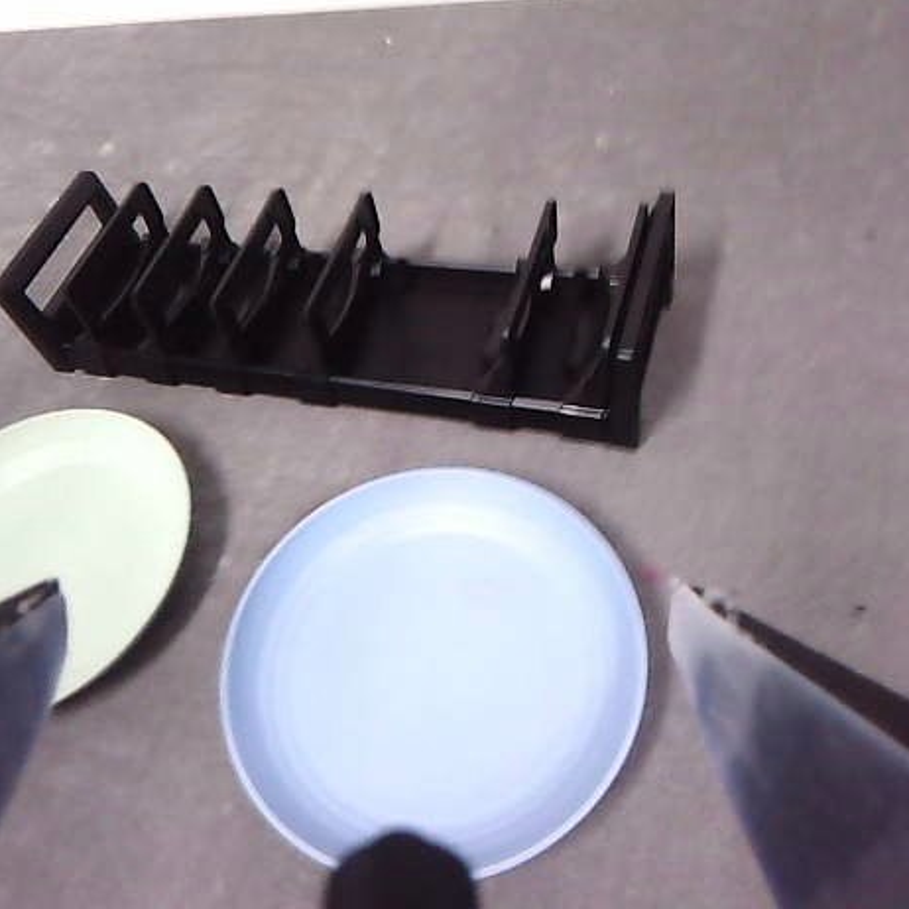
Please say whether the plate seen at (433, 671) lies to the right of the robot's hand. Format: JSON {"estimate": true}
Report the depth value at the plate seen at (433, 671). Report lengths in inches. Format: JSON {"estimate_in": 16.9}
